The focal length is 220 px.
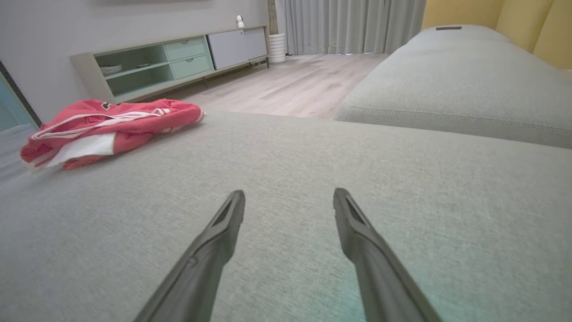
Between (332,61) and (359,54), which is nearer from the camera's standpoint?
(332,61)

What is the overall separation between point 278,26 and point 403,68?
3409 mm

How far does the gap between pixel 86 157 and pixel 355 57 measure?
3458 mm

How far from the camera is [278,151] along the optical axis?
0.857 ft

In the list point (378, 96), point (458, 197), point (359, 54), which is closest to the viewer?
point (458, 197)

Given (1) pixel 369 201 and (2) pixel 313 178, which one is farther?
(2) pixel 313 178

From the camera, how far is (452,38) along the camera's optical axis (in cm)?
103.5

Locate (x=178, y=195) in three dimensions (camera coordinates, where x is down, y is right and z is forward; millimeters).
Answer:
(17, -105, 215)

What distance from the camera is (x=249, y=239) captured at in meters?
0.160

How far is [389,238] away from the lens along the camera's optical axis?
0.146 m

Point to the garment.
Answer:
(112, 127)

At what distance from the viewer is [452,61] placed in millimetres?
636

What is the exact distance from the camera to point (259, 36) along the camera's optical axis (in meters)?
2.726

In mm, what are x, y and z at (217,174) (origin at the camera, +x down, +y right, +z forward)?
(-4, -73, 236)

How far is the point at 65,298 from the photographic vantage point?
14.7cm

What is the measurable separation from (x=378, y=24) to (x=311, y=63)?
112.4cm

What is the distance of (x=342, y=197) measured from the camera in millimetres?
99

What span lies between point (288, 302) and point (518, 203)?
7.26 inches
